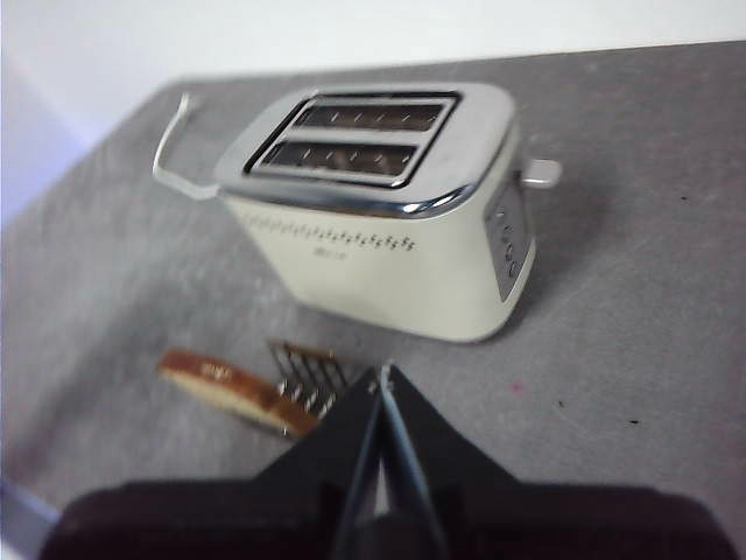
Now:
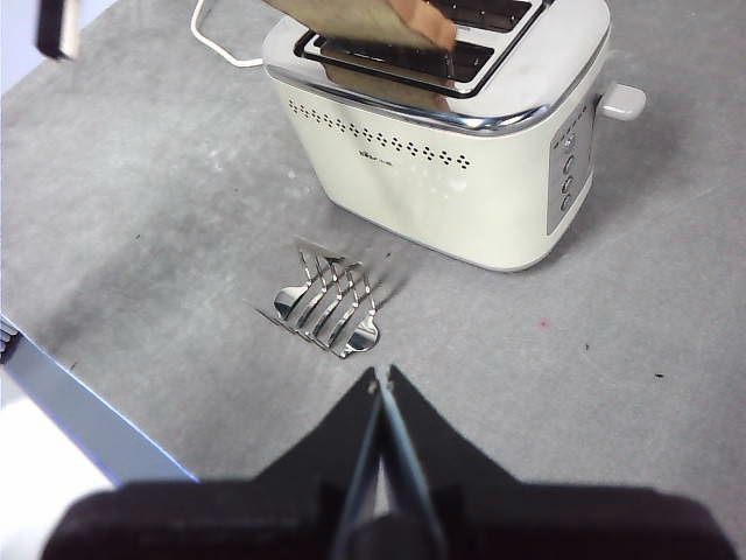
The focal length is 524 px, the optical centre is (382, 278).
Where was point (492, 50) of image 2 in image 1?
[416, 147]
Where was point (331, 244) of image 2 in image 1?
[303, 341]
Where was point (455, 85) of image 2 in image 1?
[388, 179]
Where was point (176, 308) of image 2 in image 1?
[153, 431]
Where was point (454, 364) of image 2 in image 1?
hidden
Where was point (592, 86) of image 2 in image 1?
[511, 164]
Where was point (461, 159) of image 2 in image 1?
[405, 241]
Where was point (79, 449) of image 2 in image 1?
out of view
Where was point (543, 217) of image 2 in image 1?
[494, 285]
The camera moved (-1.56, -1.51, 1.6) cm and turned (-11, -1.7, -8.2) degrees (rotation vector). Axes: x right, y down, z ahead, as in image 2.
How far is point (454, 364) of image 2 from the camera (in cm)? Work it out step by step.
In image 1: hidden, so can't triangulate
Depth by eye: about 43.6 cm
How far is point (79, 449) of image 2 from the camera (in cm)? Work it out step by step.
In image 1: out of view, so can't triangulate
Depth by eye: about 48.3 cm
